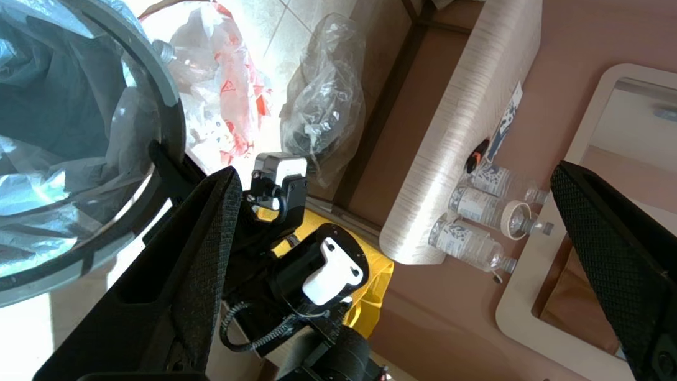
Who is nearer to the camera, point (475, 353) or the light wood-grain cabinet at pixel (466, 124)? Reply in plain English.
Depth-wise, of point (475, 353) and the light wood-grain cabinet at pixel (466, 124), the nearer is the light wood-grain cabinet at pixel (466, 124).
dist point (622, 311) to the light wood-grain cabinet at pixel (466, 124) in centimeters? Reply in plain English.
The vector from point (622, 311) to the light wood-grain cabinet at pixel (466, 124) has a length of 70.8 centimeters.
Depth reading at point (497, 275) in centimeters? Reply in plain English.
Point (497, 275) lies at roughly 100.5 centimeters from the camera.
